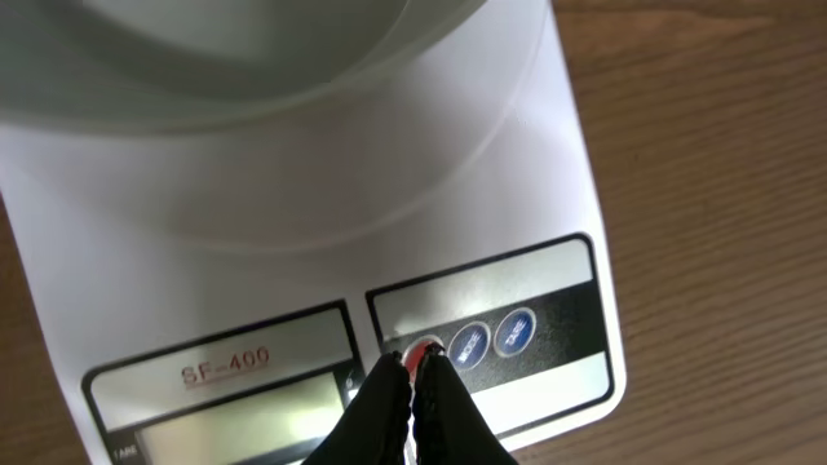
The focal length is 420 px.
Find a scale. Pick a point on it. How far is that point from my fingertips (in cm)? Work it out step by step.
Where the fingertips would meet: at (412, 381), depth ~ 9.5 cm
Scale: at (242, 260), depth ~ 10.7 cm
Ahead = object depth - fingertip depth = 10.7 - 9.5 = 1.2 cm
Right of the fingertips ~ -4.4 cm
Down from the fingertips ~ -2.7 cm
Total distance = sqrt(ahead**2 + right**2 + down**2) = sqrt(1.2**2 + (-4.4)**2 + (-2.7)**2) = 5.3 cm
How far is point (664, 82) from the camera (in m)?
0.152
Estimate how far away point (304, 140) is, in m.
0.108
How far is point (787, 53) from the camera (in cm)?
16.0
